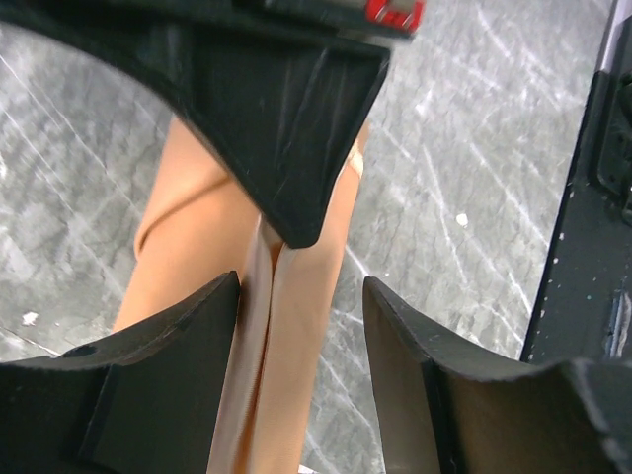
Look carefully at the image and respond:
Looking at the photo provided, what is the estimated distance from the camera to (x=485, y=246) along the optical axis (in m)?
0.256

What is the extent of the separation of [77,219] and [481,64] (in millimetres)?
291

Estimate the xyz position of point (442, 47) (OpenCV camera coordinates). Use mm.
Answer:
(94, -141, 282)

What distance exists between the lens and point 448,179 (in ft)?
0.848

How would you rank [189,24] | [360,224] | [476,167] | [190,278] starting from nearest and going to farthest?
[189,24]
[190,278]
[360,224]
[476,167]

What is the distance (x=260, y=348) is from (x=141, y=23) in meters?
0.124

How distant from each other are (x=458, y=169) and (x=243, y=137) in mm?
190

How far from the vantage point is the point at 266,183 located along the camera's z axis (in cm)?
12.9

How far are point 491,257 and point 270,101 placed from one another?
199 mm

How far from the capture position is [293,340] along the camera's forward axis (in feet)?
0.565

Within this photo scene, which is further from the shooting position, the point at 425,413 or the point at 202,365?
the point at 202,365

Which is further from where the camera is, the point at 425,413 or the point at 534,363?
the point at 534,363

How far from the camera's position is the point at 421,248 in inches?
9.46

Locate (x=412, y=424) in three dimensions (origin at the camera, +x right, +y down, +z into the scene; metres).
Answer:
(0.019, 0.036, 0.075)

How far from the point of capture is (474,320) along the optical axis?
0.242 m

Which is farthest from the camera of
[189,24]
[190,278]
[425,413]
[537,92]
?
[537,92]

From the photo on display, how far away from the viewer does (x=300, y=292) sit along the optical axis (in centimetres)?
17.1

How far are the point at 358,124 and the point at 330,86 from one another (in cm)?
1.7

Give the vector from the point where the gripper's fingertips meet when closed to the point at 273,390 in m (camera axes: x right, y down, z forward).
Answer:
(-0.012, 0.048, 0.017)

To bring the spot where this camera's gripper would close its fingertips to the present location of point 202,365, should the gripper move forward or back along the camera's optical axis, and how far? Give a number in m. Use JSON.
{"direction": "back", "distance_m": 0.043}

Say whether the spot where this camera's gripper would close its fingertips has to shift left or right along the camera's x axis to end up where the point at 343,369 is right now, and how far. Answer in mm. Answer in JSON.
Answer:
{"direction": "right", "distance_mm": 21}

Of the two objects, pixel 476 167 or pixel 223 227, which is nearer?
pixel 223 227

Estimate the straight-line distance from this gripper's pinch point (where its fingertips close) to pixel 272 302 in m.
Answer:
0.022

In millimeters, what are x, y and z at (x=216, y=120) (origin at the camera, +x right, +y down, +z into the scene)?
(-27, -33, 107)

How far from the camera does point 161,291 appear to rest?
0.177 metres

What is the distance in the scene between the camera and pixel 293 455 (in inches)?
6.96

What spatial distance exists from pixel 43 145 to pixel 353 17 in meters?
0.167
